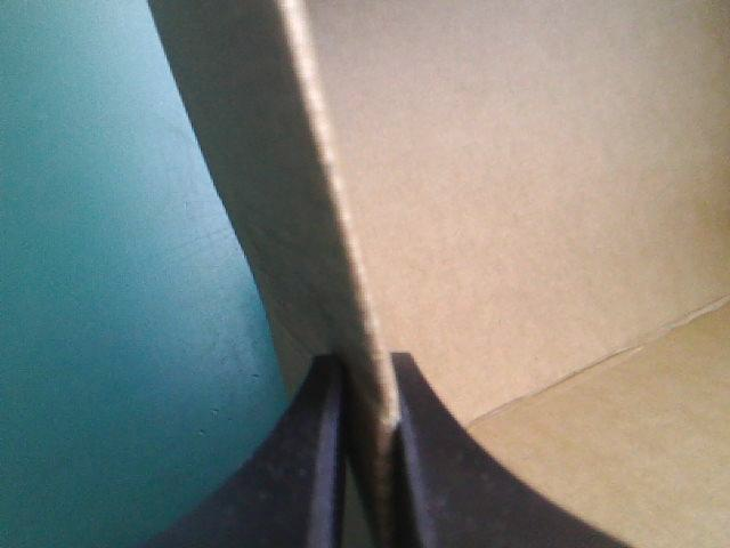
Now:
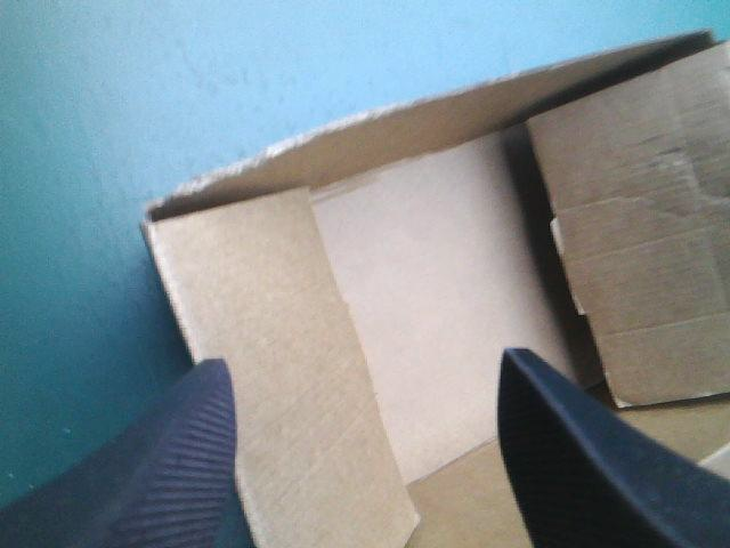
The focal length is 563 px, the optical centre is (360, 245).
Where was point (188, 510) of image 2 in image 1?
on the gripper
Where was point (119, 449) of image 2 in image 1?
on the gripper
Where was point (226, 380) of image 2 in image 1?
on the gripper
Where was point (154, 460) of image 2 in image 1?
on the gripper
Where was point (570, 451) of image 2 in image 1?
on the gripper
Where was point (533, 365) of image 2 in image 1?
on the gripper
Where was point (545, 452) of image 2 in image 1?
on the gripper
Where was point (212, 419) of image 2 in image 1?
on the gripper
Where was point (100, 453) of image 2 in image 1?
on the gripper
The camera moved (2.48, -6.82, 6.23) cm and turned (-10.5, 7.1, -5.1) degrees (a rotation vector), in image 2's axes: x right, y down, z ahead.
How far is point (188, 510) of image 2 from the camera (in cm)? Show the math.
Same point in image 1: it moves with the camera, so can't triangulate
Depth ≈ 9.2 cm
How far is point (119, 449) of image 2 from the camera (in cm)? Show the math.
Same point in image 1: it moves with the camera, so can't triangulate
Depth ≈ 8.2 cm
